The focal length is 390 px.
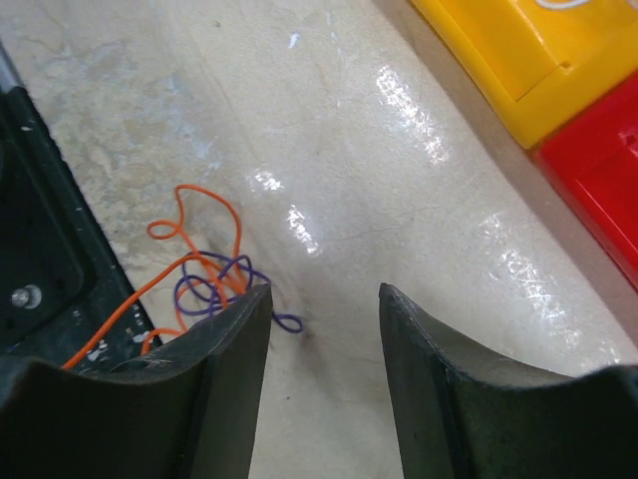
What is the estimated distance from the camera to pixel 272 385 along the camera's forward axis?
189 mm

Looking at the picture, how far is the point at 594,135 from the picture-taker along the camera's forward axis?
0.392ft

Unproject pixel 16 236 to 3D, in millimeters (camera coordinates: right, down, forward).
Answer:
(-174, -5, 217)

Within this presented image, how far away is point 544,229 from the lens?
0.162 metres

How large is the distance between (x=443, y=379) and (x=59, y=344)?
0.736ft

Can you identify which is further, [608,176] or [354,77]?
[354,77]

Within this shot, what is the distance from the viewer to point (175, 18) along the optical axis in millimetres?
208

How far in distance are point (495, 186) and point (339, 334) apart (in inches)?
3.75

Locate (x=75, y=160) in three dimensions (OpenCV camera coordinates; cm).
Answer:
(-14.4, -4.9, 22.1)

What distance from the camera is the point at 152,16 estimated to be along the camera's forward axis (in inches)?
8.32

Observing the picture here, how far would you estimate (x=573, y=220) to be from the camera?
160 mm

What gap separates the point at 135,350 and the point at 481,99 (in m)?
0.209

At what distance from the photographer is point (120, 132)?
0.703 ft

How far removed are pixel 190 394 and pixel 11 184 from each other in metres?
0.226

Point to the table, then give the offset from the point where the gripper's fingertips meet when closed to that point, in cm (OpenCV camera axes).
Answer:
[399, 200], offset (3.4, -3.8, 2.7)

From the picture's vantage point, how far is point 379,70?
0.593ft

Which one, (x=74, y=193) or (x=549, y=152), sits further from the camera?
(x=74, y=193)

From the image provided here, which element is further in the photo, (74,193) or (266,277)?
(74,193)
